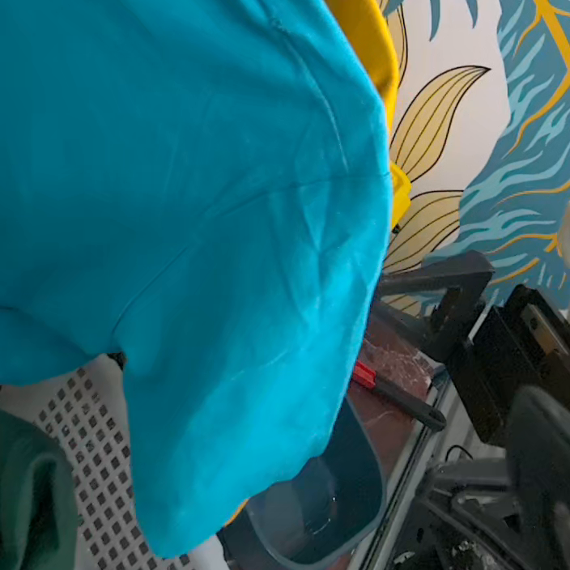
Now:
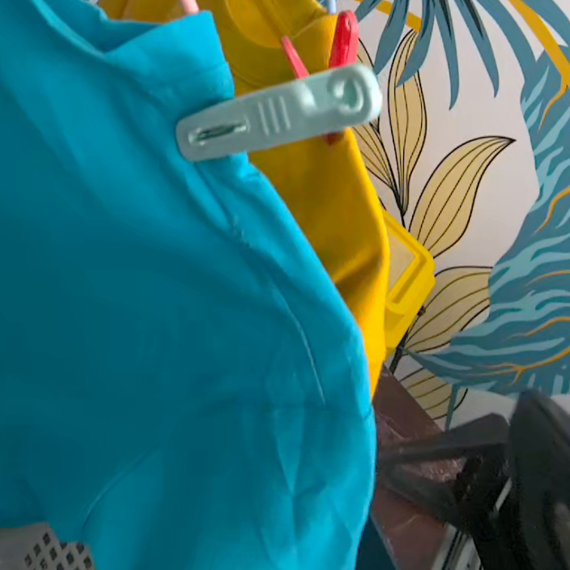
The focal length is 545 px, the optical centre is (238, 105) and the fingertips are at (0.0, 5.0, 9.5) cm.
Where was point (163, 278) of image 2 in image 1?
[198, 86]
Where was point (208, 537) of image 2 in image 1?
[237, 306]
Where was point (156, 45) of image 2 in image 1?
out of view
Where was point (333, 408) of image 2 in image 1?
[356, 174]
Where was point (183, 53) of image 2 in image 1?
out of view
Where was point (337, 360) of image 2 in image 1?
[361, 130]
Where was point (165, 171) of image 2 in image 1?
out of view
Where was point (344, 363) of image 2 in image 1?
[368, 132]
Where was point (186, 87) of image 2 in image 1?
out of view
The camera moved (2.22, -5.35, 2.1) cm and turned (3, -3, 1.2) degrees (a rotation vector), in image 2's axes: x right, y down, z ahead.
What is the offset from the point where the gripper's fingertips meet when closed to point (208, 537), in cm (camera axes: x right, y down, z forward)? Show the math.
Match in image 1: (237, 306)
Lens distortion: small
With the camera's turn undone = (237, 306) rotated by (-3, 3, -1.2) degrees = (270, 339)
Parallax in y = 339 - 537 = -198 px
Pixels from centre = 339 - 105 = 234 px
Depth = (focal length * move down - pixels from centre * move ahead) / parallax = (545 * (-5.35) - 234 * 2.1) / (-198) = (-2915.75 - 491.4) / (-198) = -3407.15 / (-198) = 17.2 cm
Right of the camera ~ -0.9 cm
Down from the camera ~ 12.8 cm
From the fingertips = (right, down, depth) - fingertips = (-0.9, 12.8, 17.2) - (0.0, 5.0, 9.5) = (-0.9, 7.8, 7.7) cm
Between the fingers? no
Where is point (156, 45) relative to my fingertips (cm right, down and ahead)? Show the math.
Match in image 1: out of view, so can't triangulate
Estimated depth ~ 16.3 cm
Right of the camera = (x - centre x) * depth / focal length = (156 - 238) * 16.3 / 545 = -2.5 cm
Down from the camera = (y - centre y) * depth / focal length = (45 - 105) * 16.3 / 545 = -1.8 cm
From the fingertips = (right, down, depth) - fingertips = (-2.5, -1.8, 16.3) - (0.0, 5.0, 9.5) = (-2.5, -6.8, 6.8) cm
Between the fingers? no
